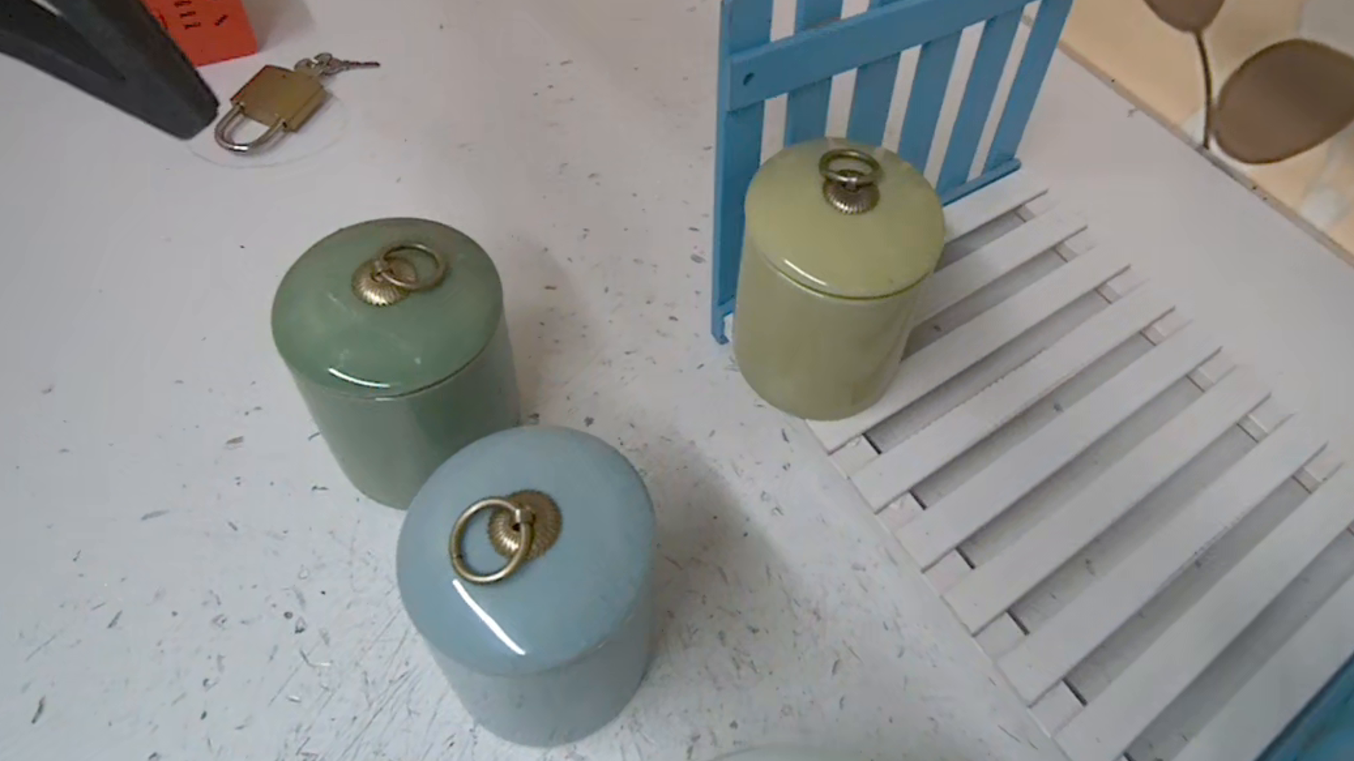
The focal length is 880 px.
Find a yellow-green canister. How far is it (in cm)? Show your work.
Pixel: (844, 216)
Edges: (825, 418), (852, 146)
Apparent span = √((852 − 825)² + (418 − 146)²) = 273 px
True span ≈ 11.0 cm
Distance from the camera = focal length × true span / apparent span = 880 × 11.0 / 273 = 35.5 cm
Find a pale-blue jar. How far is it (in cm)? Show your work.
Pixel: (530, 520)
Edges: (400, 586), (653, 586)
Apparent span = 653 − 400 = 253 px
True span ≈ 7.5 cm
Distance from the camera = focal length × true span / apparent span = 880 × 7.5 / 253 = 26.1 cm
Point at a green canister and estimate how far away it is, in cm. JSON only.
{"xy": [391, 329], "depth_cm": 30.9}
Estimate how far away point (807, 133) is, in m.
0.39
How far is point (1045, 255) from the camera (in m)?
0.50
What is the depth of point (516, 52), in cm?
55.1
